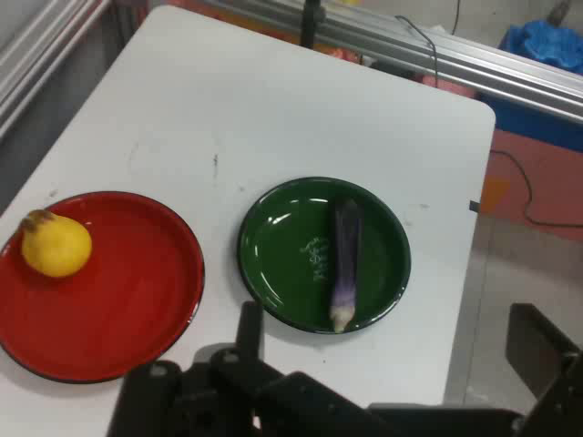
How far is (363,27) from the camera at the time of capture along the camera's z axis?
3.069 feet

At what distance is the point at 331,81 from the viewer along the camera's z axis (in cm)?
87.3

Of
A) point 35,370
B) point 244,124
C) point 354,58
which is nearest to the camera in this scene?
point 35,370

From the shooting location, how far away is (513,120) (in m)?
1.262

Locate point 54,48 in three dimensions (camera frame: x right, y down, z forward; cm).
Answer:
(-34.8, -24.8, 81.4)

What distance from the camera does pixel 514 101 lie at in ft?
3.040

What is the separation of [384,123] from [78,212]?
1.489ft

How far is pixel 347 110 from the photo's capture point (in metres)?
0.845

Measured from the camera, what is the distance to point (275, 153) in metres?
0.788

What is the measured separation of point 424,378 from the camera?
0.643 meters

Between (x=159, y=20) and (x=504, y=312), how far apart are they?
121.3cm

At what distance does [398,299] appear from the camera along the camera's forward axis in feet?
2.189

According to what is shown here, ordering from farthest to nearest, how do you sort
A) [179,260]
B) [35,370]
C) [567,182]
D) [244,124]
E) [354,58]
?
[567,182], [354,58], [244,124], [179,260], [35,370]

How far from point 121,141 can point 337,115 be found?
31.7 centimetres

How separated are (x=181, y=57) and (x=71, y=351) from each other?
0.478 meters

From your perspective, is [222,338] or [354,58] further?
[354,58]

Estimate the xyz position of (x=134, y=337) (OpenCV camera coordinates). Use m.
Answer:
(-0.179, 0.136, 0.629)

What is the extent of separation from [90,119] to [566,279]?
1448mm

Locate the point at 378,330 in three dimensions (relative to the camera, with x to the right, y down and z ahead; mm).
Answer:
(104, 137, 668)

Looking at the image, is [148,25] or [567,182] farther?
[567,182]

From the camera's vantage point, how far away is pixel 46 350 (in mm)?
603

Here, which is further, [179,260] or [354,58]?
[354,58]

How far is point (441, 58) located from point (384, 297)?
1.507 ft
